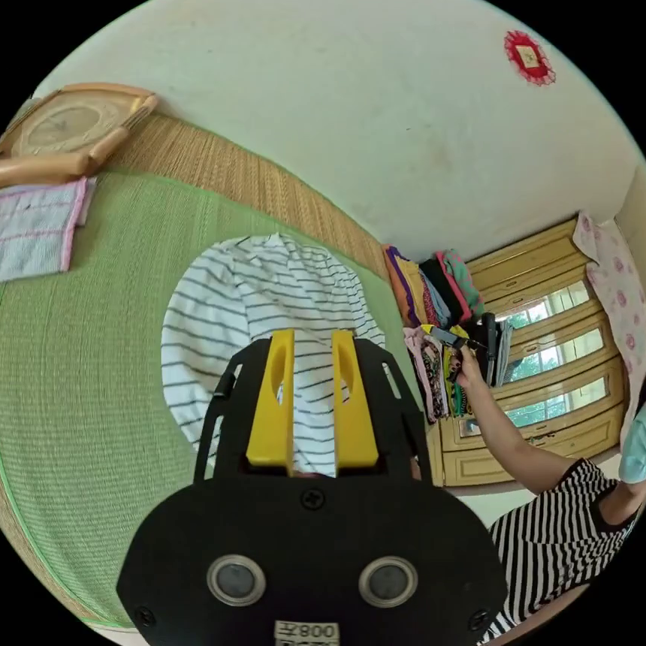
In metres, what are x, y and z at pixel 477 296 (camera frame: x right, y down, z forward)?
(1.078, -0.207, 1.259)

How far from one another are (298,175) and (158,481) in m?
1.018

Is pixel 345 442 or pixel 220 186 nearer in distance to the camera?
pixel 345 442

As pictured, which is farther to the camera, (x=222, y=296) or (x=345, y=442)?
(x=222, y=296)

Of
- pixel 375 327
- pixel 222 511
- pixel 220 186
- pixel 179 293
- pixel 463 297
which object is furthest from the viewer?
pixel 463 297

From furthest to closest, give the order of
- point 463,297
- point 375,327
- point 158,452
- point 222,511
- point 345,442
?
point 463,297
point 375,327
point 158,452
point 345,442
point 222,511

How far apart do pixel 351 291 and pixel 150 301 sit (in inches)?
23.79

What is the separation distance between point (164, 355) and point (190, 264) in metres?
0.183

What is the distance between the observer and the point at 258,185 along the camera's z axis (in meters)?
0.572

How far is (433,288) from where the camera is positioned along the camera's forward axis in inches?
56.22

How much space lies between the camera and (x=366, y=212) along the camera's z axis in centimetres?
104.0

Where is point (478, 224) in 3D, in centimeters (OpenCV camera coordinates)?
(111.0, -72.9, 120.4)

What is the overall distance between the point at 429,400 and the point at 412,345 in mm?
305

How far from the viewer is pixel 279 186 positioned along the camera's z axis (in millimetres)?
647

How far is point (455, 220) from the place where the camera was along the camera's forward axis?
1.161 m

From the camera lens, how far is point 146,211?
0.295 m

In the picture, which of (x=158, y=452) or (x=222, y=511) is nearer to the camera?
(x=222, y=511)

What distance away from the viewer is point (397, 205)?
3.327 ft

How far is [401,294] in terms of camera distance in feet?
3.670

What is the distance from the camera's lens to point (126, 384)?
0.209 m

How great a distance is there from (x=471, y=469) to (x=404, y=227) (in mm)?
2216

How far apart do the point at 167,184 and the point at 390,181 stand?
35.57 inches

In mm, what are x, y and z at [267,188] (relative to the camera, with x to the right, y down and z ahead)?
(-174, -434, 596)
